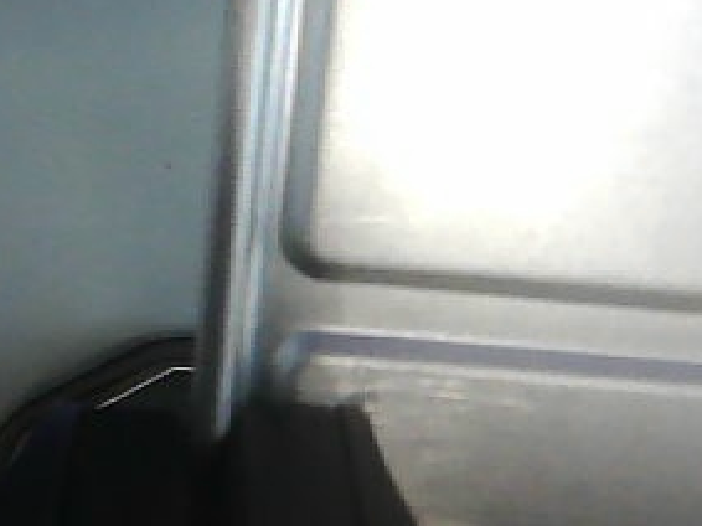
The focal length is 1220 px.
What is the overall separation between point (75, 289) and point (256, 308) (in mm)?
786

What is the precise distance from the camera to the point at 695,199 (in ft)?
0.451

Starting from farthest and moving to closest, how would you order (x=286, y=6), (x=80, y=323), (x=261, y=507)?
(x=80, y=323) → (x=286, y=6) → (x=261, y=507)

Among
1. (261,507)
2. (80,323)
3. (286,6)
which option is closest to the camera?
(261,507)

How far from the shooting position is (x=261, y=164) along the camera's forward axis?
0.400ft

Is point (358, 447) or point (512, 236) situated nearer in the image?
point (358, 447)

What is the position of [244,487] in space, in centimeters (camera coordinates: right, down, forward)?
(-0.9, 1.8, 9.9)

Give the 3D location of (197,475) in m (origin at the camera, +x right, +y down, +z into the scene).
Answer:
(-0.013, 0.018, 0.103)

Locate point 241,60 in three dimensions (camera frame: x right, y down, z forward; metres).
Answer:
(-0.010, -0.019, 0.117)

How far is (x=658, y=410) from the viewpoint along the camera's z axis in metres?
0.142

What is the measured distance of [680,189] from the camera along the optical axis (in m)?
0.137

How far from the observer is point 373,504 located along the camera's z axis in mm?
99

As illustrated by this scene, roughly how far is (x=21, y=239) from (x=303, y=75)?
79.1 centimetres

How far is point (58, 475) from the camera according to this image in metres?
0.098

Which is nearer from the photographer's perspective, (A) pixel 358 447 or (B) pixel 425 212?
(A) pixel 358 447

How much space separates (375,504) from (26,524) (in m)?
0.028

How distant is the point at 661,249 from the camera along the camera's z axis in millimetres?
138

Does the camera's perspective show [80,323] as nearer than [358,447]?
No

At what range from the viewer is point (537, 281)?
0.137 meters

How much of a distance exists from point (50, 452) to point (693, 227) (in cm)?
7.4

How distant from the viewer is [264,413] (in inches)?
4.43

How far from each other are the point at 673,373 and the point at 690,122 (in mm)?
27
